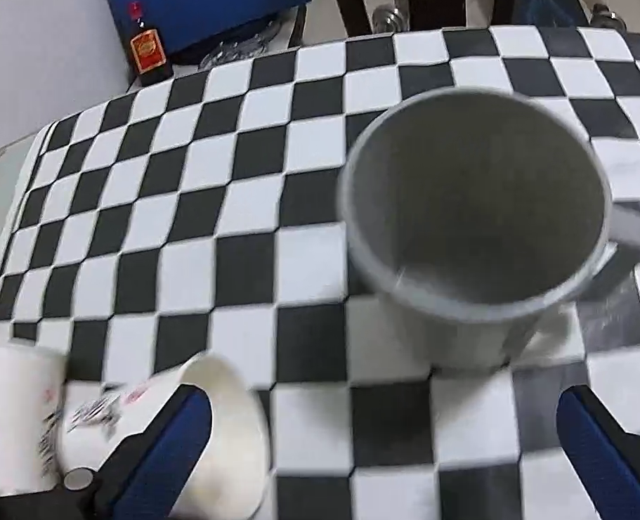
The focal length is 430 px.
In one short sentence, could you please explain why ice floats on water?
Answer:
Ice floats because it is less dense than liquid water.
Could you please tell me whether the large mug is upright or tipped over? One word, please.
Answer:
Upright
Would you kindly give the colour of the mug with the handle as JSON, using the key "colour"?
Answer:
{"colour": "grey"}
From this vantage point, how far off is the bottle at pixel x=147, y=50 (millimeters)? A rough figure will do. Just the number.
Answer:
853
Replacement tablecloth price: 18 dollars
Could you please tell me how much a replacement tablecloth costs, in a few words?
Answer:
18 dollars
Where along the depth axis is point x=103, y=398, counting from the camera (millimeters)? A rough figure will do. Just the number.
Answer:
180
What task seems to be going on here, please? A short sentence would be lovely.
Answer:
A gripper seems to be handling cups on a table.
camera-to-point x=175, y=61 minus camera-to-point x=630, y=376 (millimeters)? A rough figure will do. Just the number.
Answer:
752
